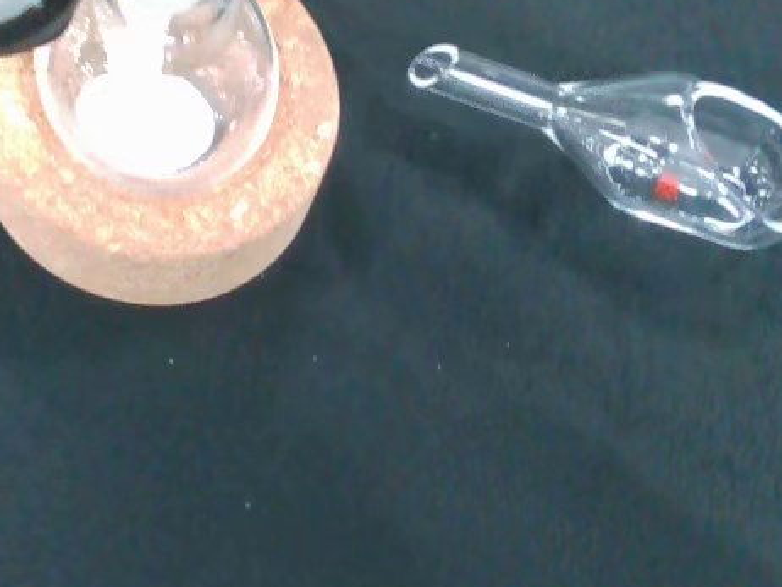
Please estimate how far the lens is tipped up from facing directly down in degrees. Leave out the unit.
26
